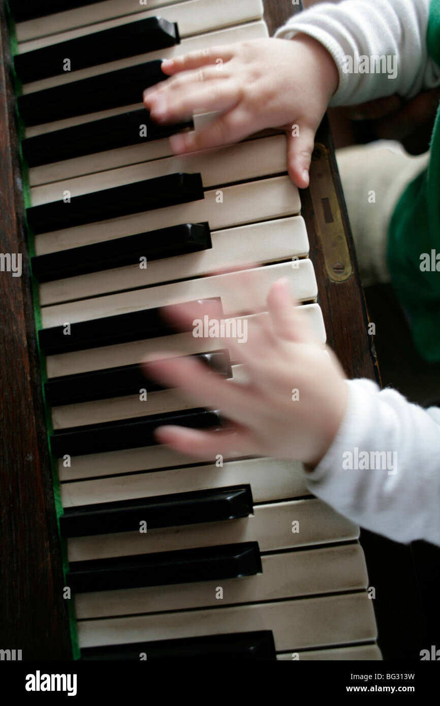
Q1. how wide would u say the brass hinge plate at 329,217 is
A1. About 0.013 m across.

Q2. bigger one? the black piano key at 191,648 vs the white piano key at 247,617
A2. It's the white piano key.

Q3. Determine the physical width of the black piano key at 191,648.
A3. I'd estimate 0.011 m.

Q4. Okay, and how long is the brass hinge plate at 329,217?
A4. Approximately 0.072 m.

